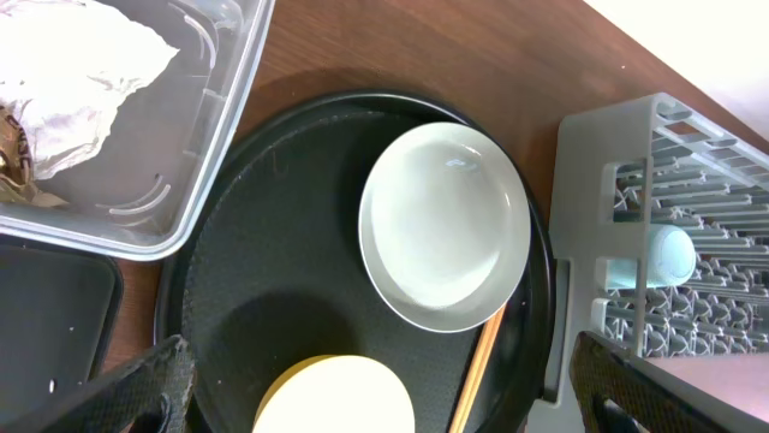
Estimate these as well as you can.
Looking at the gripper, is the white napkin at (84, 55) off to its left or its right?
left
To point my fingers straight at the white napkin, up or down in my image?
up
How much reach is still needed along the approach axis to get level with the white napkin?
about 17.0 cm
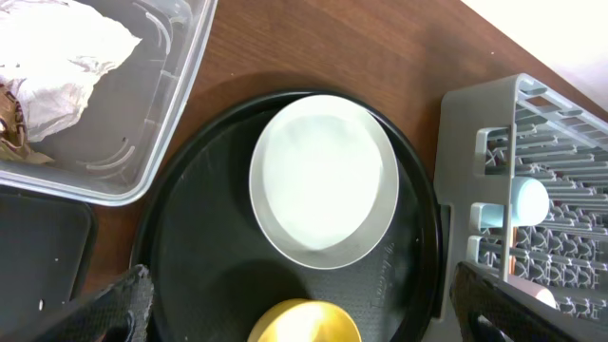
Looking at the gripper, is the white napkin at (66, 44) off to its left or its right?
left
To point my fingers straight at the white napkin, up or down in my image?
up
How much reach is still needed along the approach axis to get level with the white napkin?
about 17.1 cm
